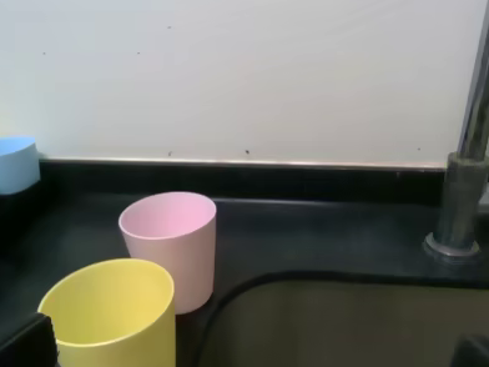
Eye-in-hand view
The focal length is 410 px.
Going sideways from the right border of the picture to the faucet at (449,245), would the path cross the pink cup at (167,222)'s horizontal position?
no

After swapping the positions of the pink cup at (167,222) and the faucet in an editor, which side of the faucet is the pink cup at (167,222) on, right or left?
right

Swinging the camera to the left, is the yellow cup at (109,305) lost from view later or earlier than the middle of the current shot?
later

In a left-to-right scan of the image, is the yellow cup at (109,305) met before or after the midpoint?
before

